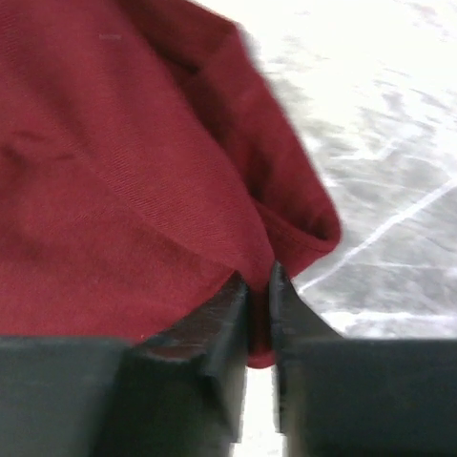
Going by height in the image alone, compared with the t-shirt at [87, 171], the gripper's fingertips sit lower.
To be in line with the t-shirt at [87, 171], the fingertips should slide 7.9 centimetres left.
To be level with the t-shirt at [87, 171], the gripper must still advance 4.3 centimetres.
